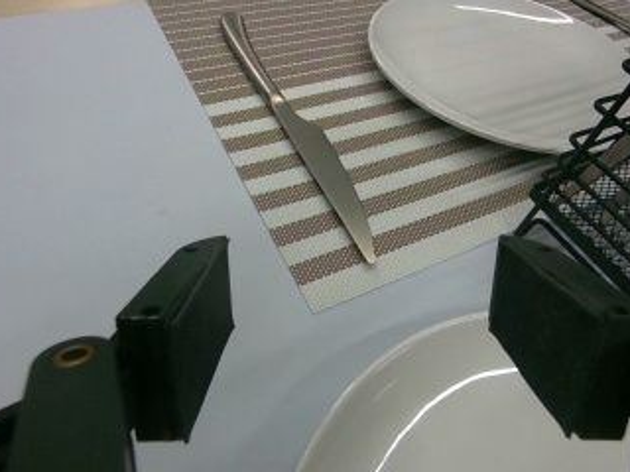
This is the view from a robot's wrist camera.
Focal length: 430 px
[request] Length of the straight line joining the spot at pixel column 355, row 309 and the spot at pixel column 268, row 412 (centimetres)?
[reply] 5.5
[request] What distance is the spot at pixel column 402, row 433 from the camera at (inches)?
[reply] 5.9
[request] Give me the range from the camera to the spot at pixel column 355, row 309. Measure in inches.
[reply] 7.3
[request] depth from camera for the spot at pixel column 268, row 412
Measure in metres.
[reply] 0.157
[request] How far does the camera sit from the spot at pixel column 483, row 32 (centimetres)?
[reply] 33.5
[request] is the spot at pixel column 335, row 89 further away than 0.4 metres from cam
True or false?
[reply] False.
